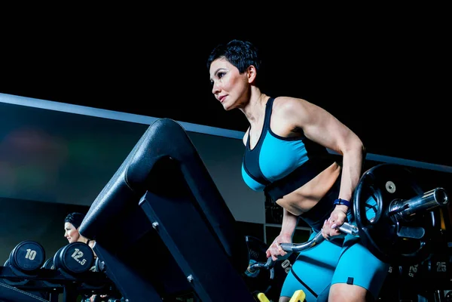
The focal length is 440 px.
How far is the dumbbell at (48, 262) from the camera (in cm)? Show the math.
Endpoints: (41, 267), (54, 267)
Real size ≈ 13.8 cm
Size in pixels = 54 - 41 = 13 px
Distance = focal length · real size / size in pixels = 440 · 13.8 / 13 = 467.1 cm
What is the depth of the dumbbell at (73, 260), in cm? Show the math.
Endpoints: (53, 258), (94, 258)
Real size ≈ 34.9 cm
Size in pixels = 94 - 53 = 41 px
Distance = focal length · real size / size in pixels = 440 · 34.9 / 41 = 374.5 cm
